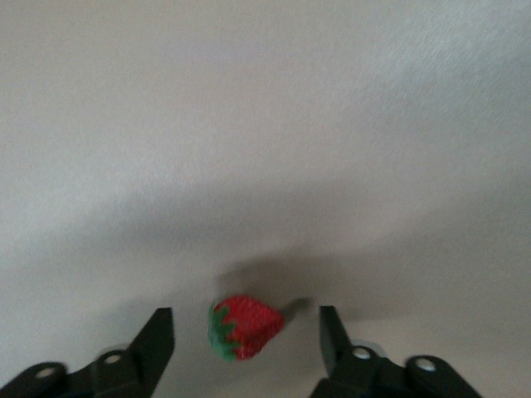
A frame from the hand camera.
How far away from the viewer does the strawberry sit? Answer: I'd estimate 16.4 cm.
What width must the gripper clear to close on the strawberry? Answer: About 3.4 cm, judging by the image.
